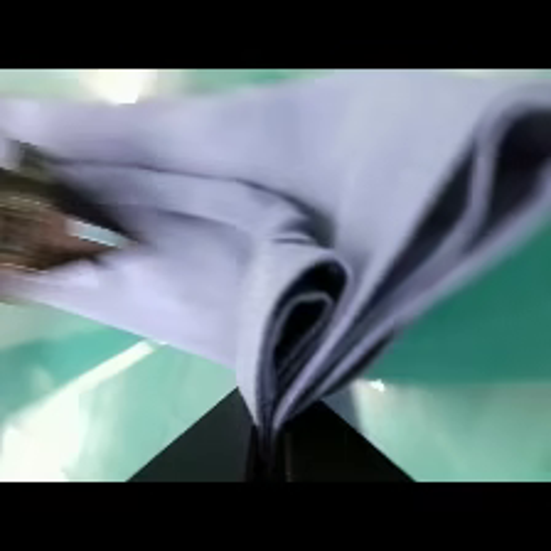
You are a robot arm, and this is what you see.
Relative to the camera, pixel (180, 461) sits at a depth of 4.4 inches.
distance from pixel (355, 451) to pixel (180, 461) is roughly 1.5 inches
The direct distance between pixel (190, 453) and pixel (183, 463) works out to 0.2 inches.
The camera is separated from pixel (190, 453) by 4.5 inches.
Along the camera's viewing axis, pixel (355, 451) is 4.7 inches out.
